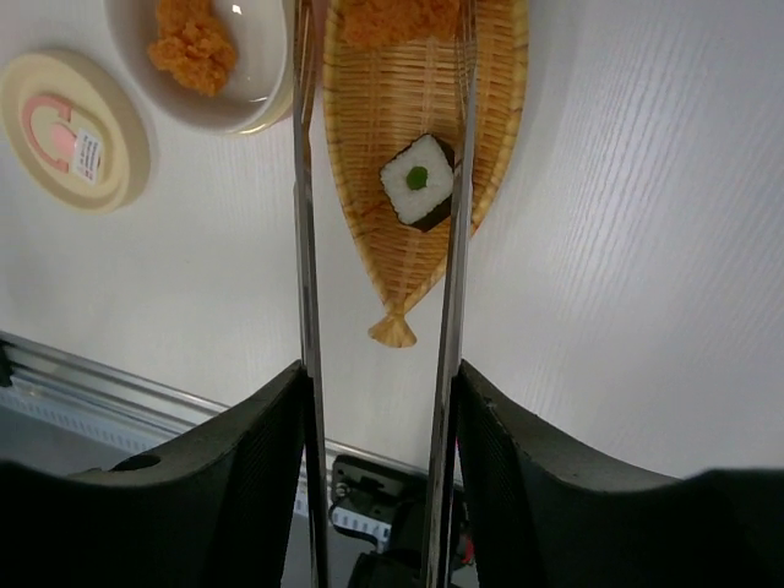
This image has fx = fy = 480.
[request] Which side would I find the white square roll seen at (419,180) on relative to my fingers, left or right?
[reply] right
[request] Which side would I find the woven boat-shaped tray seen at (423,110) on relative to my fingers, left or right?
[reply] right
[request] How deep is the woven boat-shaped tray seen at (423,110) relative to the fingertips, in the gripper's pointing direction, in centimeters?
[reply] 17.8
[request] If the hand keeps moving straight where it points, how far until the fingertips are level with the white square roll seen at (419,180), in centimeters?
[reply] 14.2
